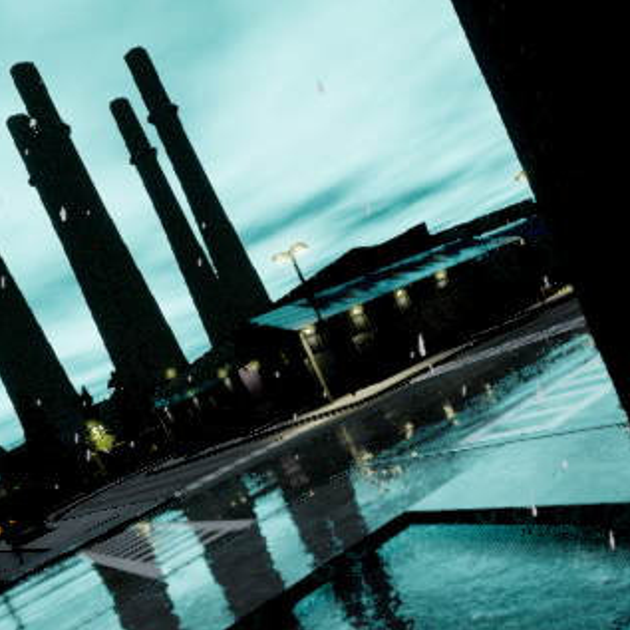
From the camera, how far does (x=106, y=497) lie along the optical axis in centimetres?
6185

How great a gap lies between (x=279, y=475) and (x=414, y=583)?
558 inches

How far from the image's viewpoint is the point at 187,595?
9980 mm

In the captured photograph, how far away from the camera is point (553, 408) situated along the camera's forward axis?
13.1 metres

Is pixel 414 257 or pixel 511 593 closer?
pixel 511 593

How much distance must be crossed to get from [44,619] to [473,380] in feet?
52.9

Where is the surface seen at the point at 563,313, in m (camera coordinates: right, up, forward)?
(13.41, -0.12, 34.86)

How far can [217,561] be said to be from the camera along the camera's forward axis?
1146cm

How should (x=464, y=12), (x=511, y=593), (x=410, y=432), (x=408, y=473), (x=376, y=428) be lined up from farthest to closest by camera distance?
(x=376, y=428) → (x=410, y=432) → (x=408, y=473) → (x=511, y=593) → (x=464, y=12)

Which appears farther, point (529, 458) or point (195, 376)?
point (195, 376)

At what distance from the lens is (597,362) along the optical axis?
16.0 m

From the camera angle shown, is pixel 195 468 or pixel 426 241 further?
pixel 426 241

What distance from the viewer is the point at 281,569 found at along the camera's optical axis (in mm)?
9101

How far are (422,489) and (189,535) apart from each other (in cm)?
969

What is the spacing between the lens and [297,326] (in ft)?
143

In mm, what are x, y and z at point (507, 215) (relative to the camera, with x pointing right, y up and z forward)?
(22877, 11112, 78682)

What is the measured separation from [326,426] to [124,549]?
13.3 m

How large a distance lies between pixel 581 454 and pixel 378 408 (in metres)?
20.7

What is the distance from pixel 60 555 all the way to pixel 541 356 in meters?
20.4

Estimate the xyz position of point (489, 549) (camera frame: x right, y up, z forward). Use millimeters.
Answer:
(2217, -2975, 7652)

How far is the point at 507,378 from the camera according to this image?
2012 centimetres

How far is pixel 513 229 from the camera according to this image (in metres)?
71.8

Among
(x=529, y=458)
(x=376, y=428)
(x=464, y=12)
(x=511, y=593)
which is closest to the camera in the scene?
(x=464, y=12)
